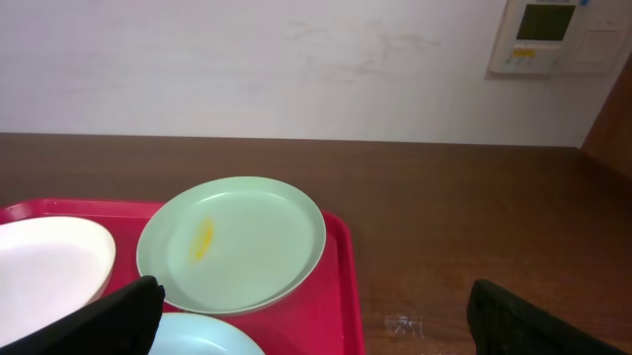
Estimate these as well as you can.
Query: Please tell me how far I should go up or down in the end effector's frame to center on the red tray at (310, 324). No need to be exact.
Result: down by 16cm
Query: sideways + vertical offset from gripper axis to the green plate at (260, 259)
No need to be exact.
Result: left by 6cm, down by 14cm
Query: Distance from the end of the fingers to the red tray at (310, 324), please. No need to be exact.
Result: about 20cm
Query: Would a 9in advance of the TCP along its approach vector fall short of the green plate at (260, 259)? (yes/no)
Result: no
